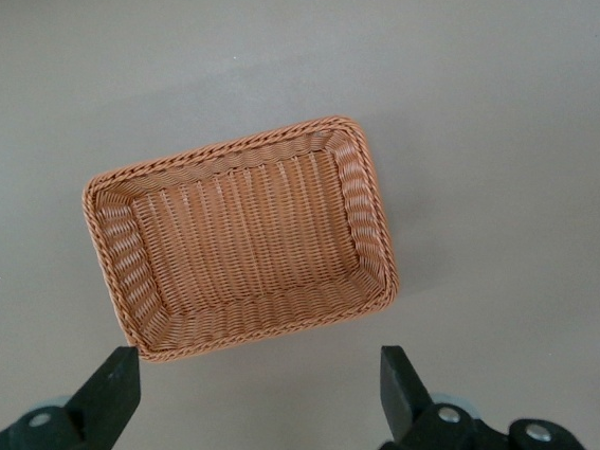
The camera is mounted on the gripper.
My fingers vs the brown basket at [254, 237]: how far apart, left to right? Left 3.3 centimetres
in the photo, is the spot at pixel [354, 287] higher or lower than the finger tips Higher
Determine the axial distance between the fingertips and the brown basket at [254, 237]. 38.2 centimetres
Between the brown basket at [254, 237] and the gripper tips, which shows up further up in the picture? The brown basket at [254, 237]
